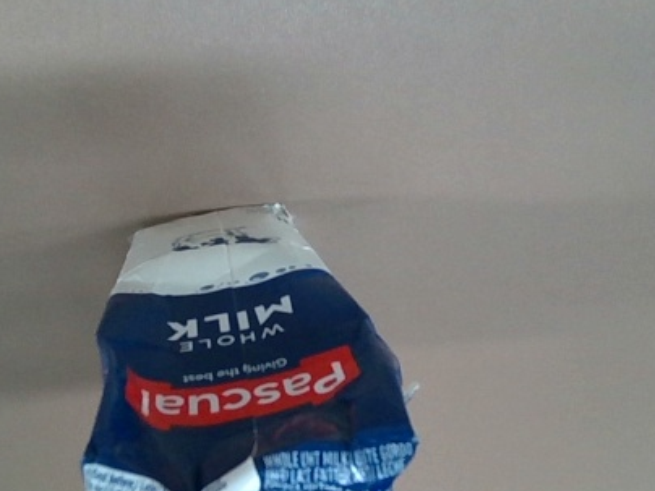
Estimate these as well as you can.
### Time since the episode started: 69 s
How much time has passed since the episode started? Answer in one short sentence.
69 seconds have passed since the episode started.

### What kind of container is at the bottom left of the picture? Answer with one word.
Carton

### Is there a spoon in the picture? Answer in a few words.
No, there isn't.

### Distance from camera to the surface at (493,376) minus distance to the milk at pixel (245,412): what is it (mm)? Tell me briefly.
228 mm behind.

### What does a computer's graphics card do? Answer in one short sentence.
It produces the images that are shown on the screen.

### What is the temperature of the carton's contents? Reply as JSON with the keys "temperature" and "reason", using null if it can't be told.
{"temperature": null, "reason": "A photo can't show how warm or cold the contents are."}

